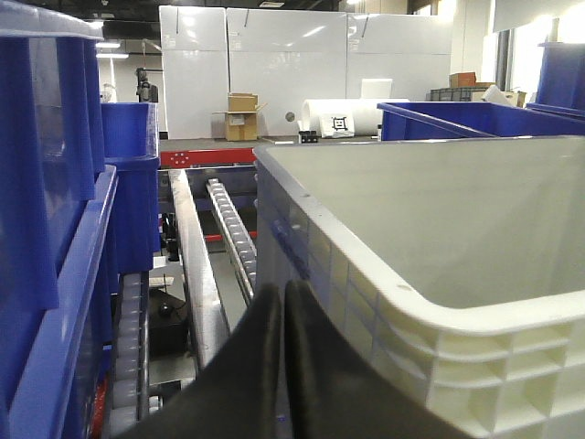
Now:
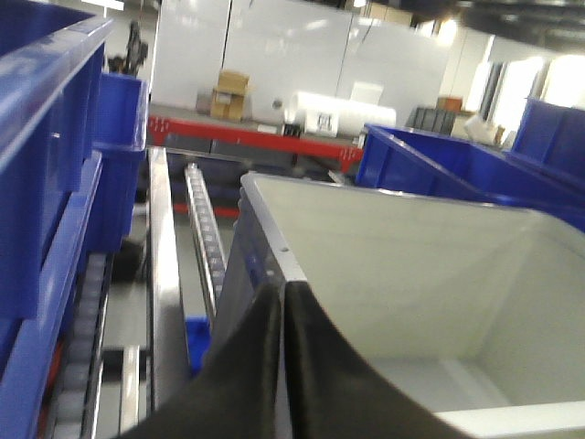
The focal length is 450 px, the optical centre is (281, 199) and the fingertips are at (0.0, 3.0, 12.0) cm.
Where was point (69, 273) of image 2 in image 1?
[91, 268]
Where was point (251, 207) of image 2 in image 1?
[267, 171]
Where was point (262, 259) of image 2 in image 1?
[286, 217]
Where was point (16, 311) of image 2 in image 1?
[36, 300]
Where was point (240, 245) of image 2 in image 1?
[264, 217]
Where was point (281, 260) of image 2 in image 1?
[304, 204]
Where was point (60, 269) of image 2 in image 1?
[81, 265]
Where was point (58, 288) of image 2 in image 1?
[79, 283]
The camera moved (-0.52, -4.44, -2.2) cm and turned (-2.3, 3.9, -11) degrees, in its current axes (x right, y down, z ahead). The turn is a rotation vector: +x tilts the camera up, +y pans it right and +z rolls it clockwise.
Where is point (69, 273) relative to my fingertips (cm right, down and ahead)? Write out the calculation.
In image 1: (91, 268)
Lens distortion: small
Without the rotation = (91, 268) rotated by (2.3, -3.9, 11) degrees = (46, 210)
Shift in y = 210 - 273 = -63 px
Pixels from centre = 210 - 199 = 11 px
Depth = (focal length * move down - pixels from centre * move ahead) / shift = (450 * (-4.44) - 11 * (-2.2)) / (-63) = (-1998 - (-24.2)) / (-63) = -1973.8 / (-63) = 31.3 cm
Right of the camera ~ -14.6 cm
Down from the camera ~ 5.1 cm
From the fingertips = (right, down, depth) - fingertips = (-14.6, 5.1, 31.3) - (0.0, 3.0, 12.0) = (-14.6, 2.1, 19.3) cm
Would the fingertips close on that exact spot? no
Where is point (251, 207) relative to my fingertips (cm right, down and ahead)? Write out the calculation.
In image 1: (267, 171)
Lens distortion: small
Without the rotation = (267, 171) rotated by (2.3, -3.9, 11) degrees = (244, 148)
Shift in y = 148 - 207 = -59 px
Pixels from centre = 148 - 199 = -51 px
Depth = (focal length * move down - pixels from centre * move ahead) / shift = (450 * (-4.44) - (-51) * (-2.2)) / (-59) = (-1998 - 112.2) / (-59) = -2110.2 / (-59) = 35.8 cm
Right of the camera = (x - centre x) * depth / focal length = (251 - 281) * 35.8 / 450 = -2.4 cm
Down from the camera = (y - centre y) * depth / focal length = (207 - 199) * 35.8 / 450 = 0.6 cm
From the fingertips = (right, down, depth) - fingertips = (-2.4, 0.6, 35.8) - (0.0, 3.0, 12.0) = (-2.4, -2.4, 23.8) cm
Would the fingertips close on that exact spot? no
